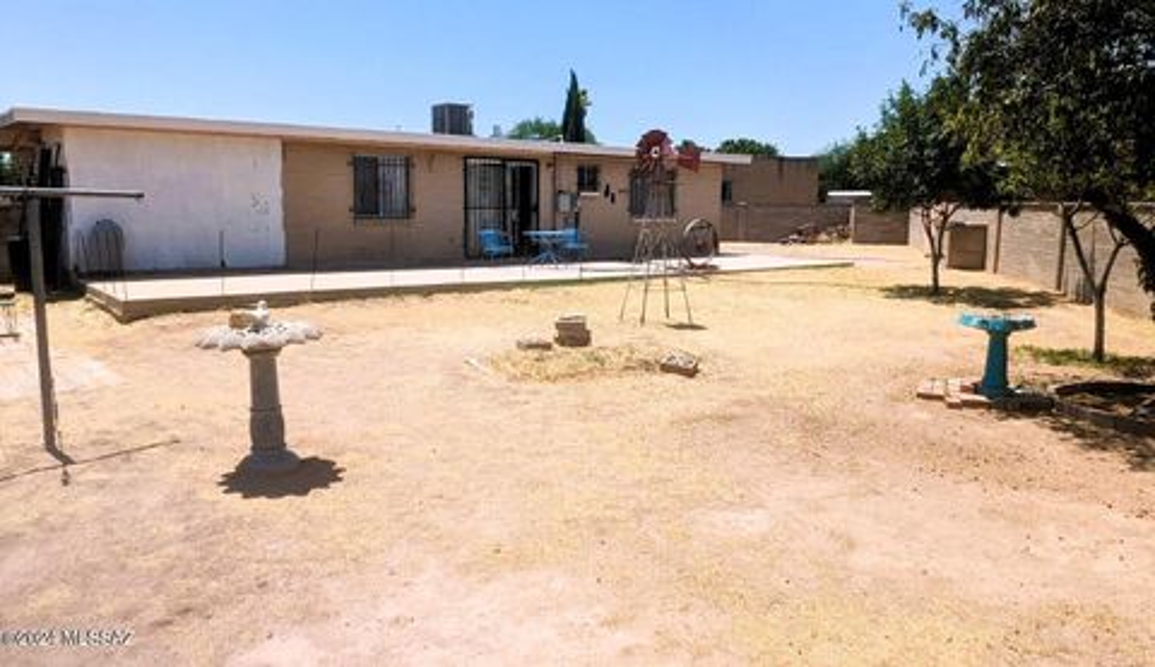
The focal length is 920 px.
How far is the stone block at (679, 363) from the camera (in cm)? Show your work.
Endpoints: (657, 360), (700, 369)
Actual span ~ 38.6 cm
Apparent span = sqrt((700 - 657)**2 + (369 - 360)**2) = 44 px
Depth = focal length * actual span / apparent span = 920 * 38.6 / 44 = 807.1 cm
